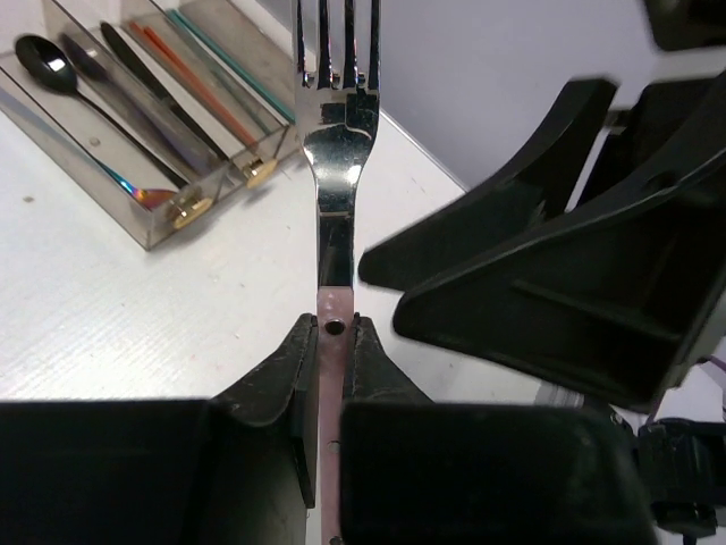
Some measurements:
farther item, the pink-handled fork @ (331, 227) vs the containers @ (149, 233): The containers.
the orange chopstick @ (203, 93) range from camera: 473 mm.
farther from viewpoint the green chopstick @ (236, 65) vs the glossy black spoon @ (44, 67): The green chopstick.
range to the spot at pixel (551, 358): 133 mm.
nearer to lens (the spot at pixel (669, 284) / the spot at pixel (475, 58)): The spot at pixel (669, 284).
the spot at pixel (162, 164) range from camera: 414 mm.
closer to viewer the spot at pixel (640, 106) vs the spot at pixel (415, 78): The spot at pixel (640, 106).
3D distance between the glossy black spoon @ (44, 67) and the containers @ (149, 233): 185 mm.
